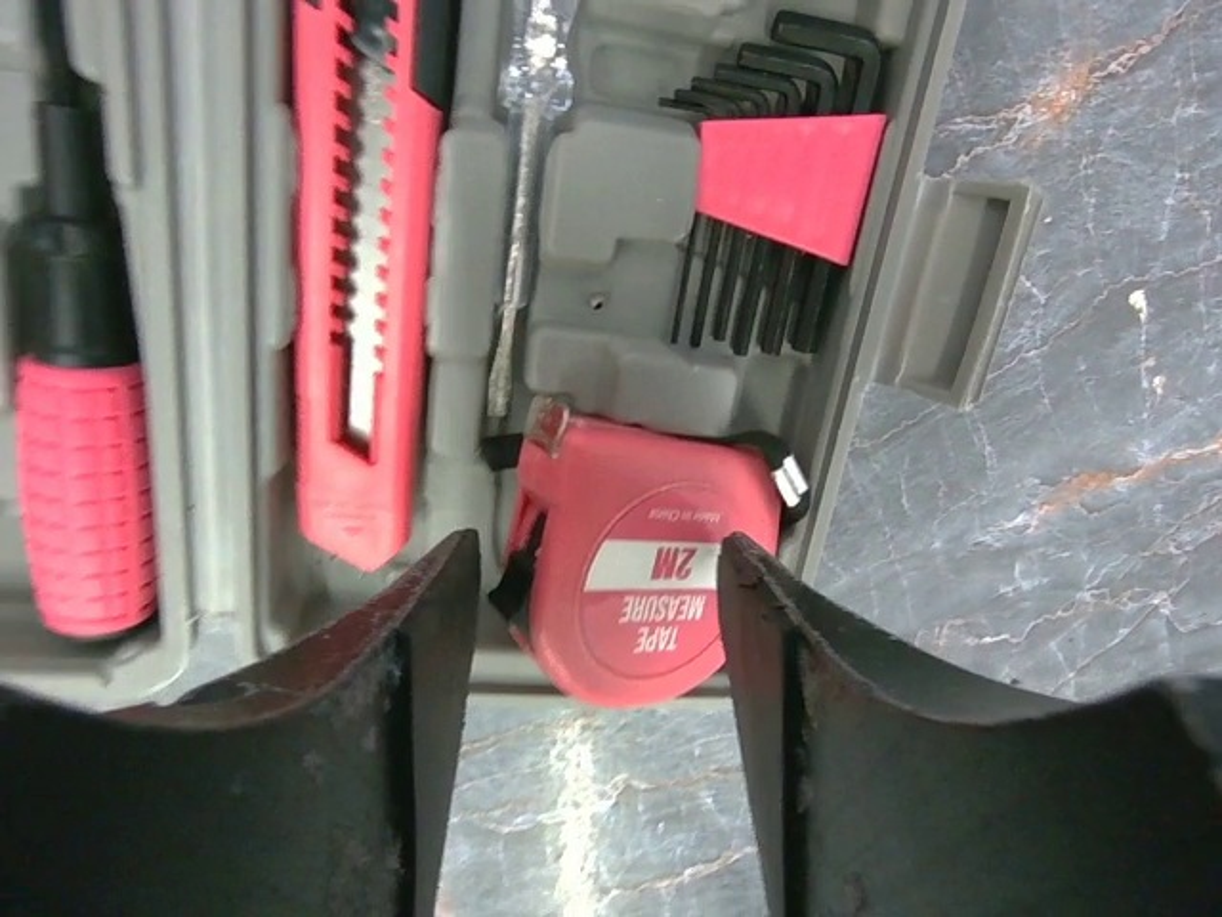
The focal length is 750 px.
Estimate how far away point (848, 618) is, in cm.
10.0
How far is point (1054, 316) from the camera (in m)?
0.182
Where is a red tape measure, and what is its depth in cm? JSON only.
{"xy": [650, 574], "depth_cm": 14.7}
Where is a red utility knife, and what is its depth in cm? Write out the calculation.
Location: (354, 287)
Endpoints: (298, 286), (426, 286)
Span in the image = 426 - 298 = 128 px
Actual span ~ 2.2 cm
Depth = focal length * actual span / span in the image = 750 * 2.2 / 128 = 12.9 cm
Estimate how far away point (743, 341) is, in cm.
15.5
